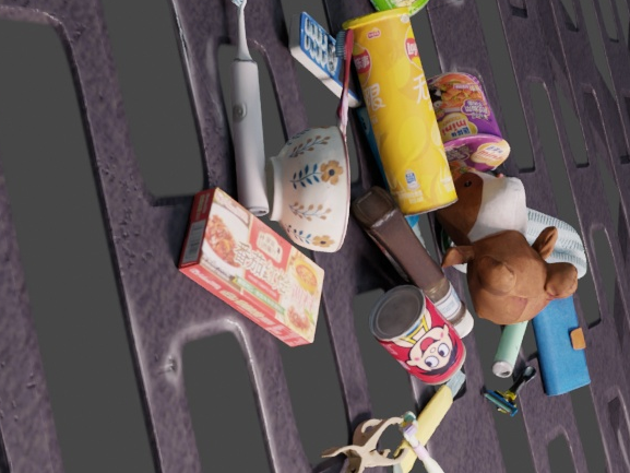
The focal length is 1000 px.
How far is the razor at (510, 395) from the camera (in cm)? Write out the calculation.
Edges: (484, 397), (536, 368)
True size across the view ≈ 7.3 cm
Apparent size = √((536 − 484)² + (397 − 368)²) = 60 px
Depth = focal length × true size ÷ apparent size = 1000 × 7.3 ÷ 60 = 121.7 cm
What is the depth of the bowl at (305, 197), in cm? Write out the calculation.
Edges: (310, 128), (310, 251)
True size across the view ≈ 10.9 cm
Apparent size = 251 − 128 = 123 px
Depth = focal length × true size ÷ apparent size = 1000 × 10.9 ÷ 123 = 88.6 cm
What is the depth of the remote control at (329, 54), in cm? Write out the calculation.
Edges: (289, 38), (360, 103)
True size across the view ≈ 9.8 cm
Apparent size = √((360 − 289)² + (103 − 38)²) = 96 px
Depth = focal length × true size ÷ apparent size = 1000 × 9.8 ÷ 96 = 102.1 cm
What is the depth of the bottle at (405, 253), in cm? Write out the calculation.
Edges: (362, 194), (464, 337)
True size across the view ≈ 18.4 cm
Apparent size = √((464 − 362)² + (337 − 194)²) = 176 px
Depth = focal length × true size ÷ apparent size = 1000 × 18.4 ÷ 176 = 104.5 cm
